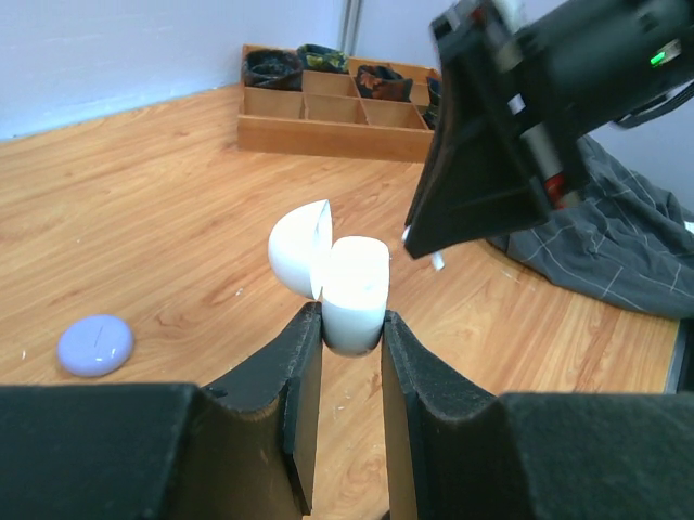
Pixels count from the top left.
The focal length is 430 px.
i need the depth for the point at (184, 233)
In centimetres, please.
43.1 cm.
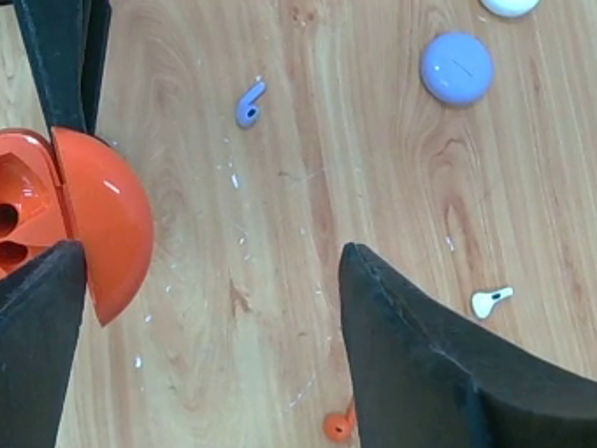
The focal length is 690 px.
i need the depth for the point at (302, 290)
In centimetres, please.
44.2 cm.
